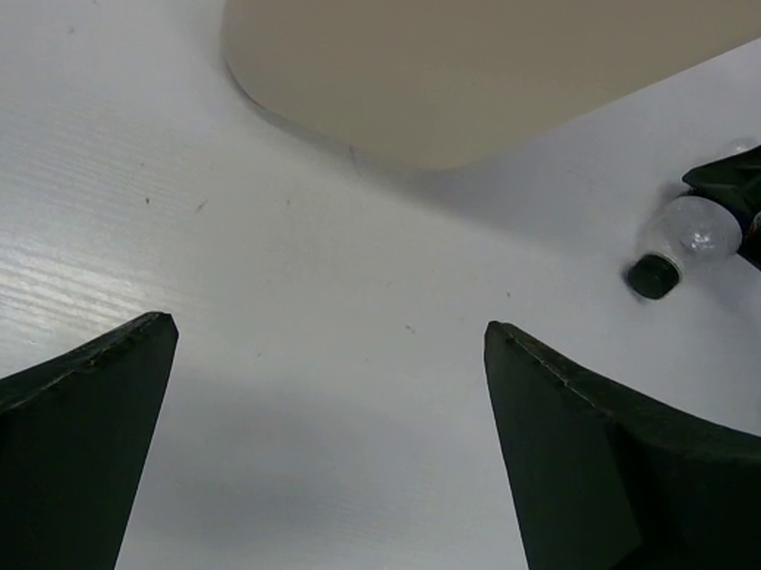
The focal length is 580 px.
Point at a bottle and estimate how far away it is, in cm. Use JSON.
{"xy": [692, 232], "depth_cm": 39.2}
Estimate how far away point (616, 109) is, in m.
0.445
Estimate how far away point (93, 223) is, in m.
0.293
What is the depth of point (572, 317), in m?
0.400
